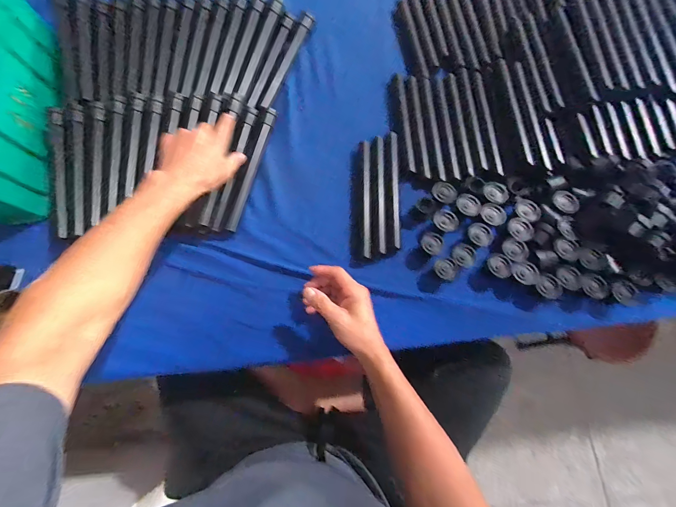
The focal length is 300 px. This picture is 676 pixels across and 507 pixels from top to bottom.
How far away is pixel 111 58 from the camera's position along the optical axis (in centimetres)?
55.9

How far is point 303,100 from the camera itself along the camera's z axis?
581mm

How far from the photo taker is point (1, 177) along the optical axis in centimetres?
46.4

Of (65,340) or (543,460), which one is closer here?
(65,340)

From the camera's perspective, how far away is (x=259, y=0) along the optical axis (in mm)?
588

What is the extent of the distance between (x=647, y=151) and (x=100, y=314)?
2.588 feet

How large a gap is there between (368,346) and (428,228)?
0.214 m

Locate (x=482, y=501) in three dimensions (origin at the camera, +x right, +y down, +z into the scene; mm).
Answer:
(161, 277, 331)

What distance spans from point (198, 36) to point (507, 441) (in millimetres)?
1557

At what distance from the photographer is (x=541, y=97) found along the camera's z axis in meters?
0.511

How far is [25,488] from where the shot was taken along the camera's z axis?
0.202m

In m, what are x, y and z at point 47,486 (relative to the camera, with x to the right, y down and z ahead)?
(-0.212, 0.170, 0.216)

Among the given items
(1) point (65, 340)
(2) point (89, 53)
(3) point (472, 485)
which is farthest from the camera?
(2) point (89, 53)

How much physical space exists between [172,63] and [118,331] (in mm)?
495

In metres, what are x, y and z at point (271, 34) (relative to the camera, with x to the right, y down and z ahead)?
(-0.130, -0.430, 0.582)

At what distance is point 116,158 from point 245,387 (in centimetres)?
45.5

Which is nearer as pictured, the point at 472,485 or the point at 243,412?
the point at 472,485

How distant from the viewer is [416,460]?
36.7cm

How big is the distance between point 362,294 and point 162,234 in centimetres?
27.8

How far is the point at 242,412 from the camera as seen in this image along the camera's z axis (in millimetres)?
524

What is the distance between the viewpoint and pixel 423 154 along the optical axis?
0.529m

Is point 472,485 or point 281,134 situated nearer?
point 472,485

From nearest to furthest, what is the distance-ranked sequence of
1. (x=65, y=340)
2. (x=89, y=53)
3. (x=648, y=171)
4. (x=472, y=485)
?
(x=65, y=340) < (x=472, y=485) < (x=648, y=171) < (x=89, y=53)
